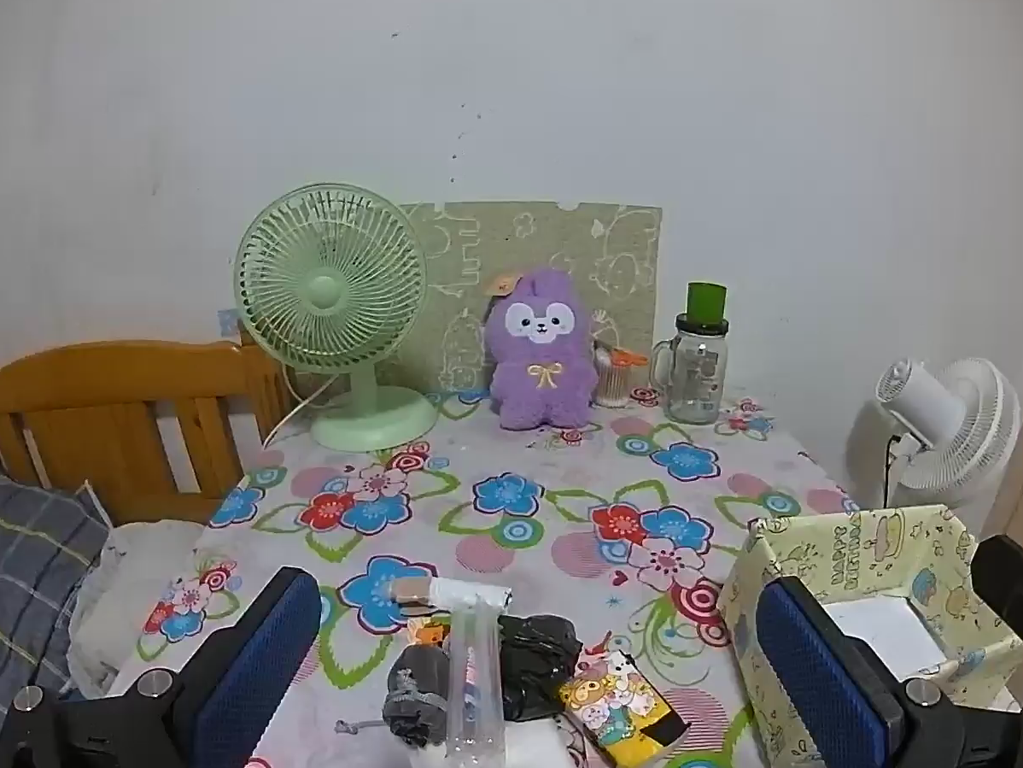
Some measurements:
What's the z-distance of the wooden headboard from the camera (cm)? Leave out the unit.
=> 70.3
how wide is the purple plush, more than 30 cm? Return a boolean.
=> False
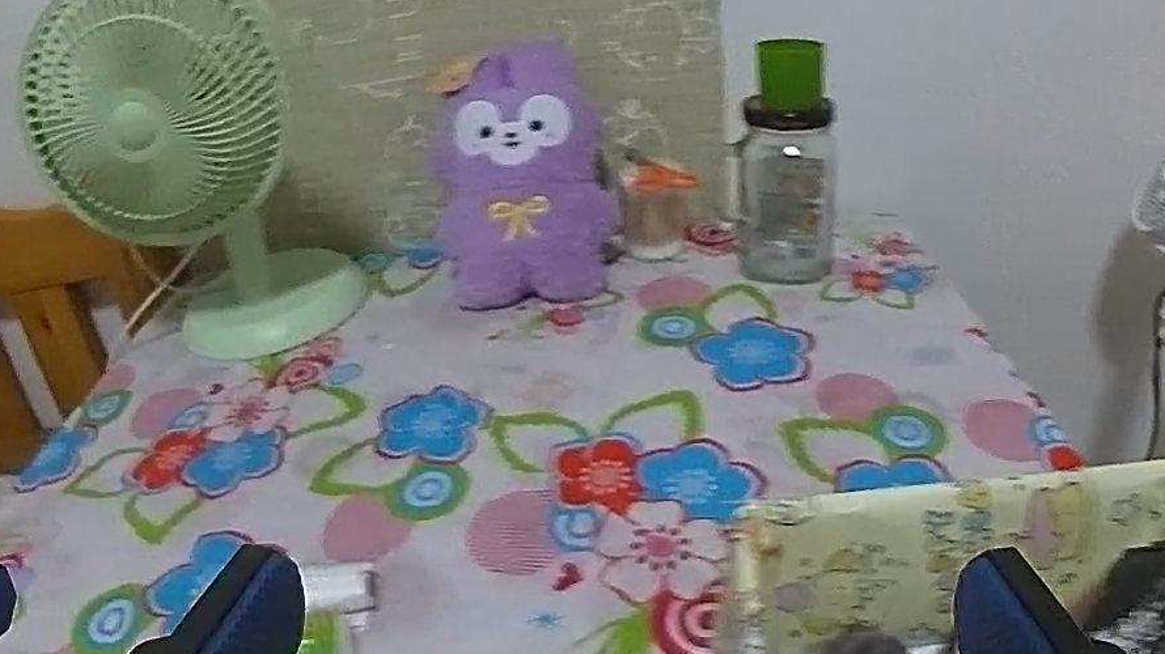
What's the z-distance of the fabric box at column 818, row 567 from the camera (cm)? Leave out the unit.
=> 28.6
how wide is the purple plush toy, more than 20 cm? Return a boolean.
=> False
